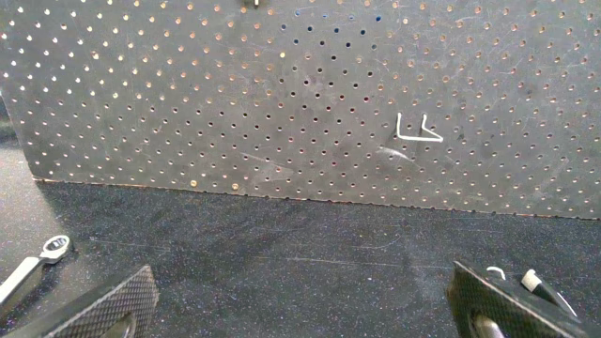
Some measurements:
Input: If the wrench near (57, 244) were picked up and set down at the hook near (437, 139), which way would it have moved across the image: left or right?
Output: Right
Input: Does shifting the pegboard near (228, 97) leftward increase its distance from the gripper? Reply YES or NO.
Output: YES
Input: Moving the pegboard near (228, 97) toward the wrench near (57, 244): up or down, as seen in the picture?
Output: Down
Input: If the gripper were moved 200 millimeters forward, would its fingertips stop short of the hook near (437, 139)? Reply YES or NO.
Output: YES
